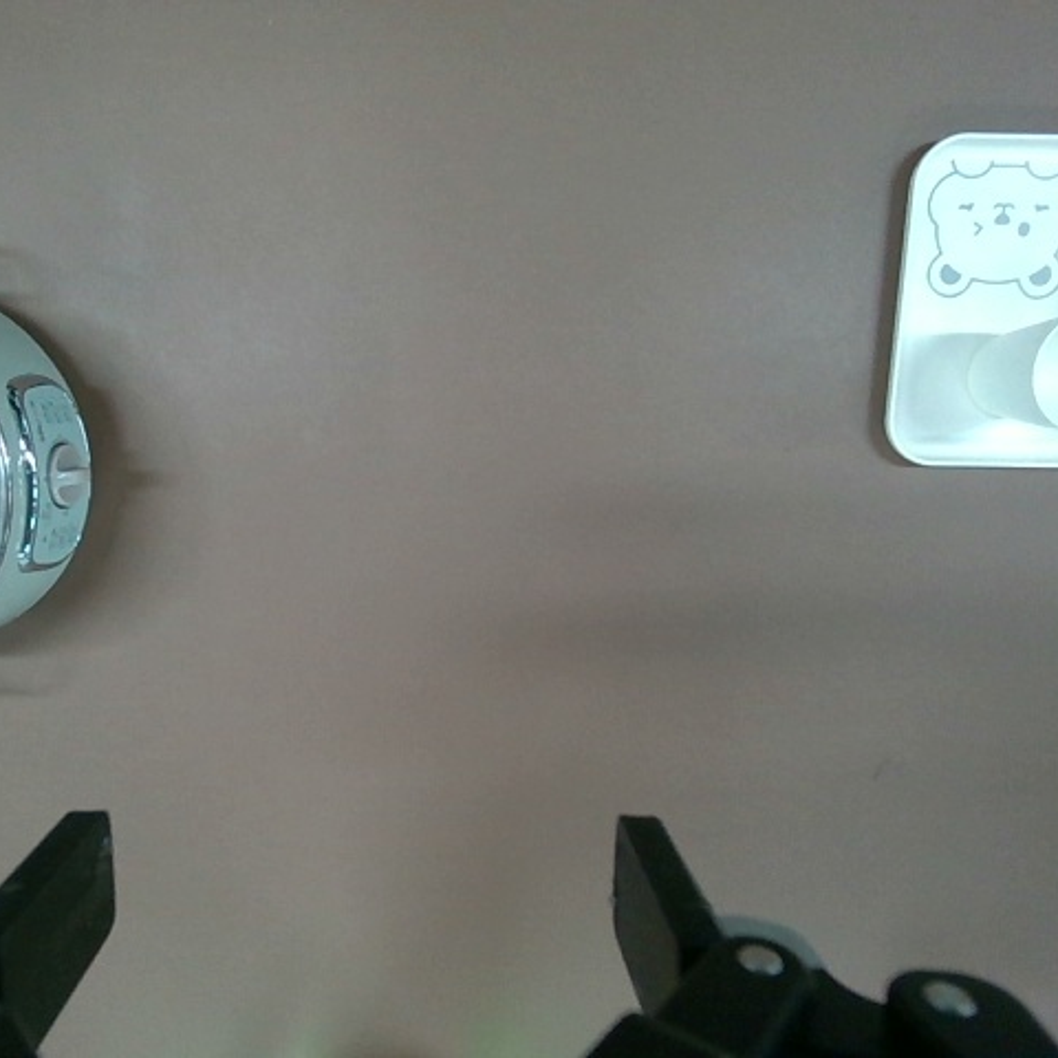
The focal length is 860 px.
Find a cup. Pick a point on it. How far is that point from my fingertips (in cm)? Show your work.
Where the fingertips would meet: at (363, 861), depth ≈ 16.4 cm
Cup: at (1043, 373), depth ≈ 53.0 cm
Ahead = object depth − fingertip depth = 53.0 − 16.4 = 36.6 cm
Right of the fingertips ≈ 40.3 cm
Down from the fingertips ≈ -16.6 cm
Straight-line distance = √(ahead² + right² + down²) = √(36.6² + 40.3² + (-16.6)²) = 56.9 cm
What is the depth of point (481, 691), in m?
0.638
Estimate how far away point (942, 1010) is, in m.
0.093
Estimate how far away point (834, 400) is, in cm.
60.1
